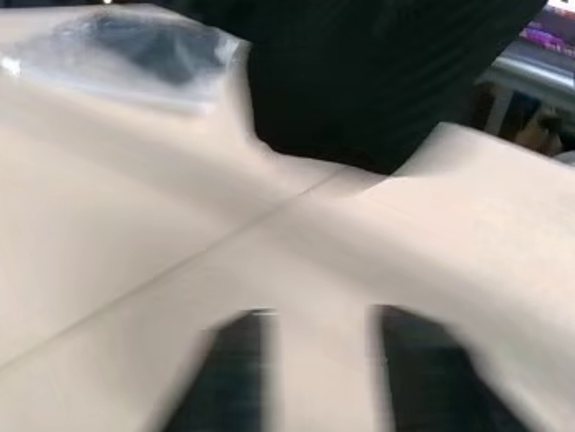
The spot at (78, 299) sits 0.265 m from the camera.
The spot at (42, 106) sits 0.445 m from the camera.
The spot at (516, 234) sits 0.462 m from the camera.
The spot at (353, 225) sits 0.403 m from the camera.
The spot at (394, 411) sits 0.082 m from the camera.
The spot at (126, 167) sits 0.393 m from the camera.
